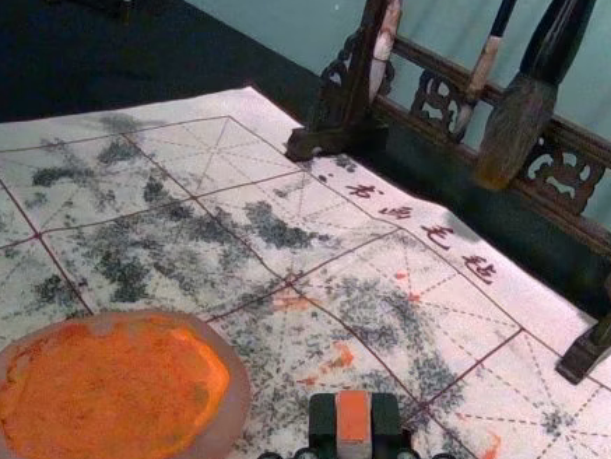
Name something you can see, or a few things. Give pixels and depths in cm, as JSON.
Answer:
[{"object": "block", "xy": [357, 454], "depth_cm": 14.3}]

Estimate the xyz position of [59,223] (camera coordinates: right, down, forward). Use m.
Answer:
(-0.140, -0.004, 0.318)

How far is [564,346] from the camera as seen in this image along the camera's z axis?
12.17 inches

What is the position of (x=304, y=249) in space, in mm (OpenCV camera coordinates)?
(-1, 13, 342)

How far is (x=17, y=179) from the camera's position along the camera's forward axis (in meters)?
0.345

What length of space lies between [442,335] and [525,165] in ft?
0.394

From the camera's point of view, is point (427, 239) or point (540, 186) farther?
point (427, 239)

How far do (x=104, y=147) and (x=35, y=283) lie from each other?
0.148m

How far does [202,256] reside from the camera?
0.319 meters

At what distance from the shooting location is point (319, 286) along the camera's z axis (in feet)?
1.023

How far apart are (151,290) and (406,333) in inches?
5.35

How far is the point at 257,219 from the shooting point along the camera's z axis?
0.360m

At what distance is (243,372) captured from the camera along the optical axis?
0.772ft

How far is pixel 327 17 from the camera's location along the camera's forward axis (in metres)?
0.587

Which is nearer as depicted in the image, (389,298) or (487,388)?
(487,388)

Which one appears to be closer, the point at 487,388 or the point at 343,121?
the point at 487,388

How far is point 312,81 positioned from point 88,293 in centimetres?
38.0

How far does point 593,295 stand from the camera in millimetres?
353
